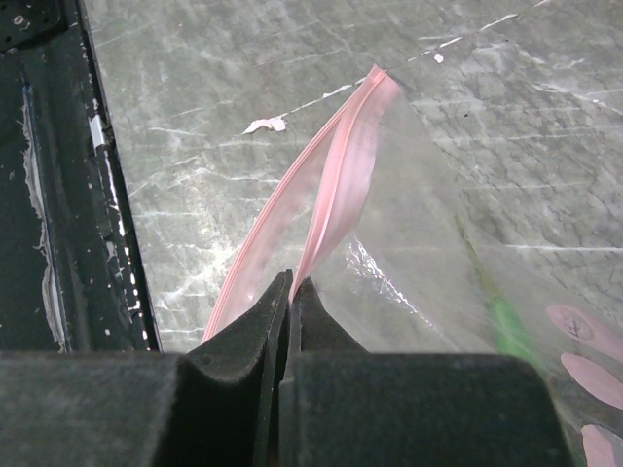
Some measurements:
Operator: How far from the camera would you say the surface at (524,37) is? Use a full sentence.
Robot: The surface at (524,37) sits 293 mm from the camera.
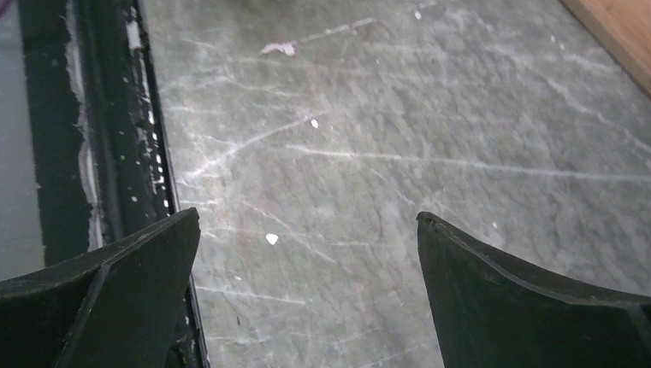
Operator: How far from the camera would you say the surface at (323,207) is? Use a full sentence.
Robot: The surface at (323,207) sits 314 mm from the camera.
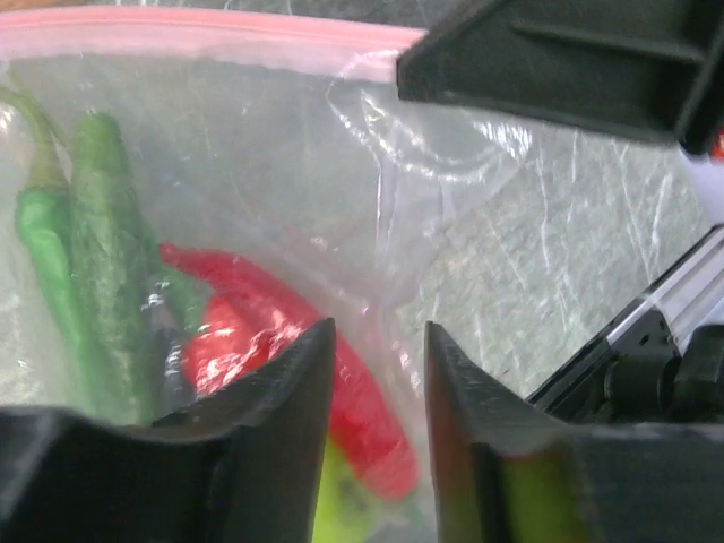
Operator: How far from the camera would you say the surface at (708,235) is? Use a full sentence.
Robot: The surface at (708,235) sits 559 mm from the camera.
